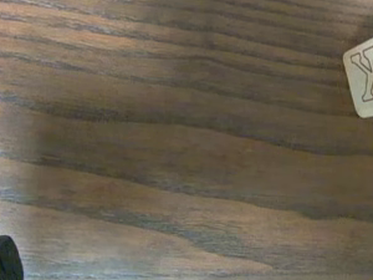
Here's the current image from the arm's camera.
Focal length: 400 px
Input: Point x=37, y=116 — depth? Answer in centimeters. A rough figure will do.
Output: approx. 14cm
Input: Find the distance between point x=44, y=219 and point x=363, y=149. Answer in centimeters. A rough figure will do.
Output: approx. 13cm
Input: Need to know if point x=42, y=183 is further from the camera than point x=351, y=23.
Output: no
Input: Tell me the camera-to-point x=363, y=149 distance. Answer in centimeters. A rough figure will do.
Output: approx. 17cm
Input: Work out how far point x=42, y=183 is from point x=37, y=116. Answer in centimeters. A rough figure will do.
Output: approx. 2cm
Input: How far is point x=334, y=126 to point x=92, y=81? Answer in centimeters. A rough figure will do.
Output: approx. 10cm
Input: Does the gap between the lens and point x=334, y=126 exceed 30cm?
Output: no
